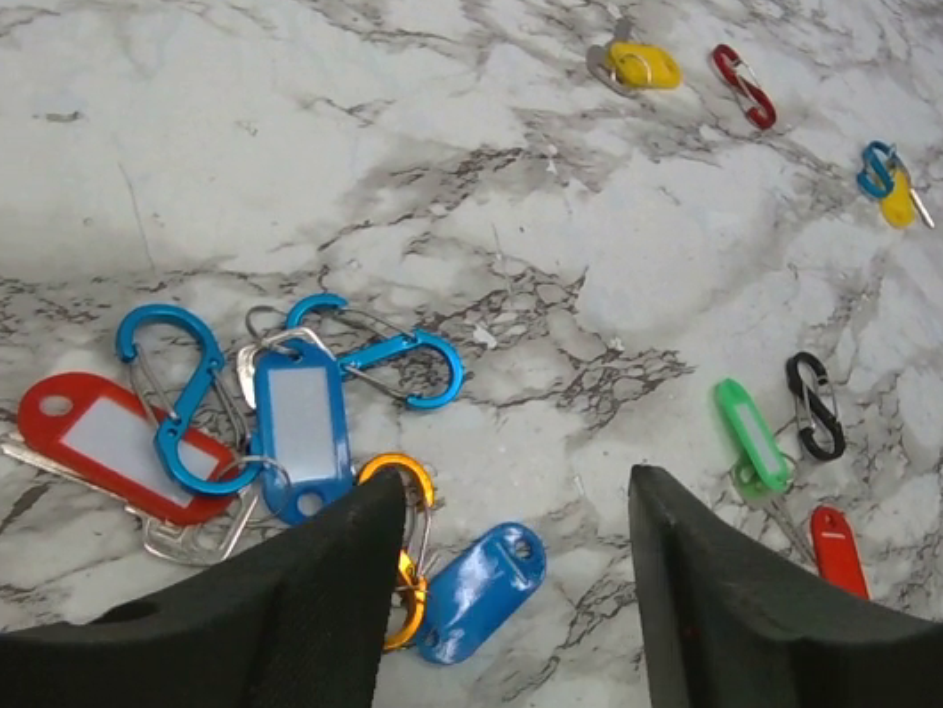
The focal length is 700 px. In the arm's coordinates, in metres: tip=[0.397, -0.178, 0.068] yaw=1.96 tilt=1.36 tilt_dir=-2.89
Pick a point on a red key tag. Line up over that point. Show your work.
Red key tag: at (79, 420)
Spot straight below the gripper: (418, 538)
Offset right in the picture ≈ -0.085 m
Offset up in the picture ≈ 0.015 m
Picture right, in the arm's axes = (cos(yaw), sin(yaw)) = (cos(1.96), sin(1.96)) = (-0.379, 0.925)
Picture up, in the arm's axes = (-sin(yaw), cos(yaw)) = (-0.925, -0.379)
Move = offset right * picture right + offset up * picture up = -0.085 * (-0.379, 0.925) + 0.015 * (-0.925, -0.379) = (0.018, -0.084) m
New position = tip + move = (0.397, -0.178) + (0.018, -0.084) = (0.415, -0.262) m
Length of the move = sqrt(0.018^2 + (-0.084)^2) = 0.086 m
Lined up before moving (within 0.02 m)? 0.086 >= 0.02, so no
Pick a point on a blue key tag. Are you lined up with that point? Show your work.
Blue key tag: at (486, 582)
Spot straight below the gripper: (418, 538)
Offset right in the picture ≈ 0.020 m
Offset up in the picture ≈ -0.010 m
Picture right, in the arm's axes = (cos(yaw), sin(yaw)) = (cos(1.96), sin(1.96)) = (-0.379, 0.925)
Picture up, in the arm's axes = (-sin(yaw), cos(yaw)) = (-0.925, -0.379)
Move = offset right * picture right + offset up * picture up = 0.020 * (-0.379, 0.925) + (-0.010) * (-0.925, -0.379) = (0.002, 0.022) m
New position = tip + move = (0.397, -0.178) + (0.002, 0.022) = (0.399, -0.156) m
Length of the move = sqrt(0.002^2 + 0.022^2) = 0.022 m
Lined up (within 0.02 m)? 0.022 >= 0.02, so no
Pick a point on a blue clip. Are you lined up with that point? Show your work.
Blue clip: at (159, 313)
Spot straight below the gripper: (418, 538)
Offset right in the picture ≈ -0.074 m
Offset up in the picture ≈ 0.046 m
Picture right, in the arm's axes = (cos(yaw), sin(yaw)) = (cos(1.96), sin(1.96)) = (-0.379, 0.925)
Picture up, in the arm's axes = (-sin(yaw), cos(yaw)) = (-0.925, -0.379)
Move = offset right * picture right + offset up * picture up = -0.074 * (-0.379, 0.925) + 0.046 * (-0.925, -0.379) = (-0.015, -0.086) m
New position = tip + move = (0.397, -0.178) + (-0.015, -0.086) = (0.382, -0.264) m
Length of the move = sqrt((-0.015)^2 + (-0.086)^2) = 0.087 m
Lined up (within 0.02 m)? 0.087 >= 0.02, so no
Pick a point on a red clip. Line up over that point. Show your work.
Red clip: at (725, 56)
Spot straight below the gripper: (418, 538)
Offset right in the picture ≈ 0.149 m
Offset up in the picture ≈ 0.277 m
Picture right, in the arm's axes = (cos(yaw), sin(yaw)) = (cos(1.96), sin(1.96)) = (-0.379, 0.925)
Picture up, in the arm's axes = (-sin(yaw), cos(yaw)) = (-0.925, -0.379)
Move = offset right * picture right + offset up * picture up = 0.149 * (-0.379, 0.925) + 0.277 * (-0.925, -0.379) = (-0.313, 0.033) m
New position = tip + move = (0.397, -0.178) + (-0.313, 0.033) = (0.084, -0.145) m
Length of the move = sqrt((-0.313)^2 + 0.033^2) = 0.315 m
Lined up before moving (within 0.02 m)? 0.315 >= 0.02, so no
